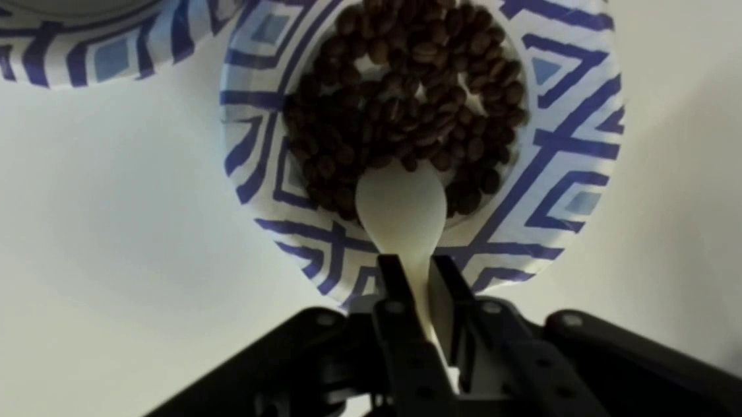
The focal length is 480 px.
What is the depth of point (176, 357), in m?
0.22
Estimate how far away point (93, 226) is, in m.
0.19
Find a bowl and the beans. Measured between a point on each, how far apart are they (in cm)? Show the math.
Bowl: pixel (572, 152), depth ≈ 18.4 cm
Beans: pixel (404, 99), depth ≈ 19.0 cm
Offset across the image ≈ 6.6 cm
Depth offset = 19.0 - 18.4 = 0.6 cm
Distance = sqrt(offset across the image^2 + depth offset^2) = sqrt(6.6^2 + 0.6^2) = 6.6 cm
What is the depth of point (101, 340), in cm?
20.8
